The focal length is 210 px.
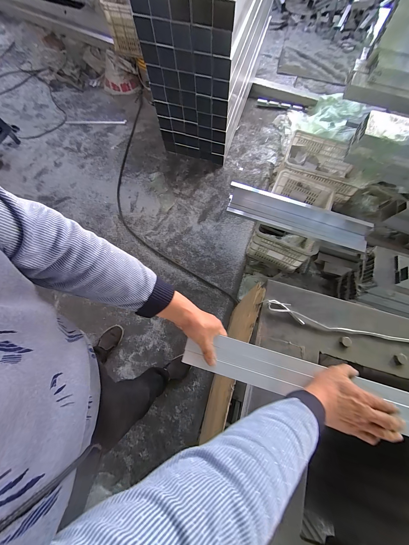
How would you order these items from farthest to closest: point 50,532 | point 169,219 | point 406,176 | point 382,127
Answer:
point 169,219 > point 406,176 > point 382,127 > point 50,532

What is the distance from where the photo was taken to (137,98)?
202.4 centimetres

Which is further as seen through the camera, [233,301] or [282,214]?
[233,301]

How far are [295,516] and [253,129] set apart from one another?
7.832 feet

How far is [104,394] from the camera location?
60.6 cm

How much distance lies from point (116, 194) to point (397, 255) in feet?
6.02

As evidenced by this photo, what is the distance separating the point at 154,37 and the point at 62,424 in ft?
5.53

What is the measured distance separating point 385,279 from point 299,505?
93.5 cm

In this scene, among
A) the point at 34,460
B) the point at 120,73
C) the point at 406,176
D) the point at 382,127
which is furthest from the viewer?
the point at 120,73

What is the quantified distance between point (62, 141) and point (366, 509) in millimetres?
2646

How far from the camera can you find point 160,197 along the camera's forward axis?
1695 millimetres

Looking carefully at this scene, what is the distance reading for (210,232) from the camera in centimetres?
159.4

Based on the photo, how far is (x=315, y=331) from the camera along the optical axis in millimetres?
565

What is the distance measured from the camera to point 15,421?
6.67 inches

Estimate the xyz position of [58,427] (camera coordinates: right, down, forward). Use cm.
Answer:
(-14.7, 15.6, 21.7)

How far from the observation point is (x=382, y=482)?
42.7 centimetres

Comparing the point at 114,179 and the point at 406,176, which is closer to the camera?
the point at 406,176

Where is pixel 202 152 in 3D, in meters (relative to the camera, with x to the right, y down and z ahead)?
(-0.015, -0.984, 1.767)

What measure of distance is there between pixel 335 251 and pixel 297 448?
138.9cm

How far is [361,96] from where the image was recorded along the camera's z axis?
4.612ft

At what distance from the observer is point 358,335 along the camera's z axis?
56.6 centimetres

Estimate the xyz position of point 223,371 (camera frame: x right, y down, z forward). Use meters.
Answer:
(0.039, 0.210, 0.455)

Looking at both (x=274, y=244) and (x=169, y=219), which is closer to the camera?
(x=274, y=244)
